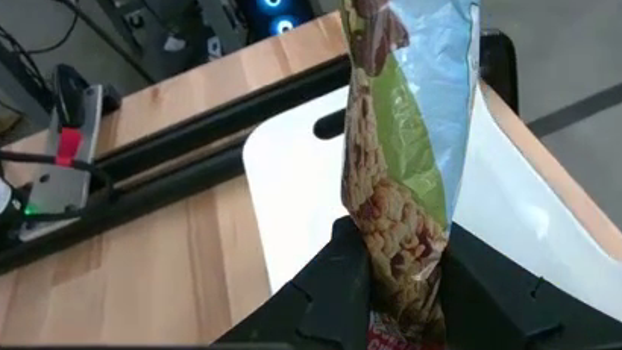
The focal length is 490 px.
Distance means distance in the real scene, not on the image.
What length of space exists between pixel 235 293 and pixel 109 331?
8.7 centimetres

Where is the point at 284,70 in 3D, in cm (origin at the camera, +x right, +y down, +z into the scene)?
(-2.4, -10.0, 47.6)

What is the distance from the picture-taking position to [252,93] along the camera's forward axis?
1.419 feet

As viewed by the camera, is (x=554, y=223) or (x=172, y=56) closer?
(x=554, y=223)

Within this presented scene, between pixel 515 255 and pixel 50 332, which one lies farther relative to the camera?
pixel 50 332

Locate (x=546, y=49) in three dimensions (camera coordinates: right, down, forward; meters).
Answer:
(0.814, -0.435, 1.616)

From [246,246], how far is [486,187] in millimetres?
164

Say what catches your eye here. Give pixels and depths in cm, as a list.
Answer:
- white bin [533,255]: 25.1 cm

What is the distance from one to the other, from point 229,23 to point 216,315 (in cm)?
123.0

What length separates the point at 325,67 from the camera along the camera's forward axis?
426 mm

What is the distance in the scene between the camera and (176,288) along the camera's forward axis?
341mm

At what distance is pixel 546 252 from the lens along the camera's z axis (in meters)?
0.239

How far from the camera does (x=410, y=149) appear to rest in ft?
0.280

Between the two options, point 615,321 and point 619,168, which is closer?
point 615,321

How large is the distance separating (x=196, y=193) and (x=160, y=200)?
2.8 cm

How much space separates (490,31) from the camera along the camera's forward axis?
1.139ft

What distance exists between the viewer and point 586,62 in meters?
1.514

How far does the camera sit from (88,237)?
15.87 inches
